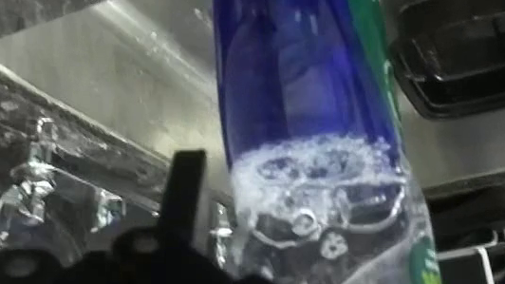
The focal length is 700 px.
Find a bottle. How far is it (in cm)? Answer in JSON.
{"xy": [281, 4], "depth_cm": 21.1}
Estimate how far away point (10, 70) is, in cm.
50.7
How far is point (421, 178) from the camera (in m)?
0.888
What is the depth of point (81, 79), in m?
0.599
